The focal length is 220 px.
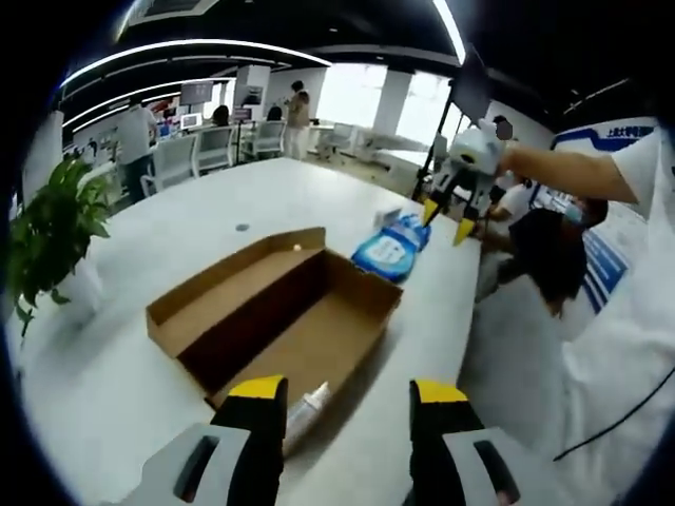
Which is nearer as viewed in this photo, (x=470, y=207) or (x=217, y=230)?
(x=470, y=207)

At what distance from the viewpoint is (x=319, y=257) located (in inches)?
14.77

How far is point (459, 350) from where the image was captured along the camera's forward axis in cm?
37.5

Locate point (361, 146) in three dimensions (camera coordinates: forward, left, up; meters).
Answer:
(4.340, -0.269, 2.891)

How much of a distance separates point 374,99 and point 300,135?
2.391m

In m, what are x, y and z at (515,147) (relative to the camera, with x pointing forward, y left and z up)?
(0.275, -0.310, 0.241)

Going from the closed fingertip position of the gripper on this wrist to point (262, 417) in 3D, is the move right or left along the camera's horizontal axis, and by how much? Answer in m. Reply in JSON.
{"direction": "left", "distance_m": 0.029}

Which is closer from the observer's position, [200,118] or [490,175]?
[490,175]

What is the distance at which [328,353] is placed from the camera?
32.6cm

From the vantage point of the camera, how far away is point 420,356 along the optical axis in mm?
354

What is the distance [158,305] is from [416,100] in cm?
518.1

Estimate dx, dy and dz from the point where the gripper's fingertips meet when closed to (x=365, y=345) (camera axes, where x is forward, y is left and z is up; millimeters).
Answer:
(225, -29, -62)

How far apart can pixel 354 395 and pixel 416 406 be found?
233mm

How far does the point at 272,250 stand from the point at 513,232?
1.126m

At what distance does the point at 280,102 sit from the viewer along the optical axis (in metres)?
4.297

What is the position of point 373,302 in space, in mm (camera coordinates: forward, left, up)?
(374, -42, -44)

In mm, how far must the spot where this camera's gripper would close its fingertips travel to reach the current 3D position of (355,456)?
202

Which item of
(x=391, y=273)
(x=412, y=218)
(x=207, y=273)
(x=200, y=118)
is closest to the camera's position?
(x=207, y=273)

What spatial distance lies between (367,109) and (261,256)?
5118 millimetres

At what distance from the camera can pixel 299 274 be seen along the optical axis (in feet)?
1.131

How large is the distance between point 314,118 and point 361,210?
4787 mm

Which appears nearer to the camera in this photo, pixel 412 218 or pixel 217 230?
pixel 217 230

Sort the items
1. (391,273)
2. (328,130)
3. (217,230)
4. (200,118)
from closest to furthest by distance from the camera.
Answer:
(391,273), (217,230), (200,118), (328,130)

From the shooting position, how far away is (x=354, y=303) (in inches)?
15.72

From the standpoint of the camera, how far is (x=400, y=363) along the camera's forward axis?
338 mm

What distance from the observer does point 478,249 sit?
0.737m

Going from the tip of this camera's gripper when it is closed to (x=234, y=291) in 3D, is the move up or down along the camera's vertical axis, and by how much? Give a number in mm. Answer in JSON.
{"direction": "up", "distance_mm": 27}
